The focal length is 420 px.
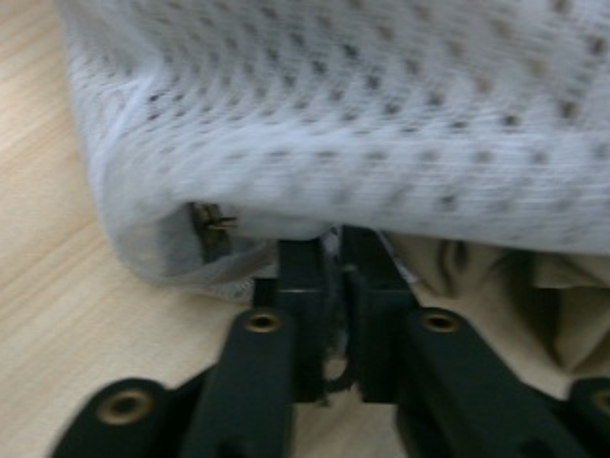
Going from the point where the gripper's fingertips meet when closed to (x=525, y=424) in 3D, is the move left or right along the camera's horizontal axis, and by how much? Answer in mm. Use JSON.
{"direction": "right", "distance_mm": 20}

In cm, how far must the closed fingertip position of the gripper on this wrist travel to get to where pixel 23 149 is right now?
10.2

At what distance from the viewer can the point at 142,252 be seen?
93 mm

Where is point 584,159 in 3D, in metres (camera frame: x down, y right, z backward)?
(-0.011, 0.043, -0.065)

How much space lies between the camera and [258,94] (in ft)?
0.27

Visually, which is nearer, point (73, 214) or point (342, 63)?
point (342, 63)

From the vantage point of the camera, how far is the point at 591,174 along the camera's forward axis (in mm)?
66

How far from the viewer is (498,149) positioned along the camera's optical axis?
0.07 m

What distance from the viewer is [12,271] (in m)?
0.11

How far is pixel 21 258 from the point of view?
0.375 ft

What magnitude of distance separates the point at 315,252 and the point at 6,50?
139 millimetres

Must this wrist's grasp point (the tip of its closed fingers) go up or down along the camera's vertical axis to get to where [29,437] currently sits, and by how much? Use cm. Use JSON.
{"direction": "down", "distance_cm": 4.3}

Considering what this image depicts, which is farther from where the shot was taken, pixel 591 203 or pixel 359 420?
pixel 359 420

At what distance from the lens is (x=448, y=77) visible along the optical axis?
7.0cm

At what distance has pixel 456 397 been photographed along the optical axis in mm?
53

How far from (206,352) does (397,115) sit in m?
0.06

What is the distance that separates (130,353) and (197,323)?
0.086ft

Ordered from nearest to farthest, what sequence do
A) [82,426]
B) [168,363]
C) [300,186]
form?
[82,426] < [300,186] < [168,363]

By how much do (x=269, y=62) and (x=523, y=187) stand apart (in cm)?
5.2

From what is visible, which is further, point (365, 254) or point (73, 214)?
point (73, 214)

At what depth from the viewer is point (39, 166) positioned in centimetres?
12.6

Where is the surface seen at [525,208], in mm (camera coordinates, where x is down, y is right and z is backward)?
(-3, 36, -68)

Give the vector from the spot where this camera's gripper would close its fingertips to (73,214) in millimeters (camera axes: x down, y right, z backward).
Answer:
(-12, -75, -7)

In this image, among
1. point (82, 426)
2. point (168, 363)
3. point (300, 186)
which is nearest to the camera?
point (82, 426)

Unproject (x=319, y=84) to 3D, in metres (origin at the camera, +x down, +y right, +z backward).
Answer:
(-0.028, 0.003, -0.079)

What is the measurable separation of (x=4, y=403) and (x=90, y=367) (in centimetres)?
2.1
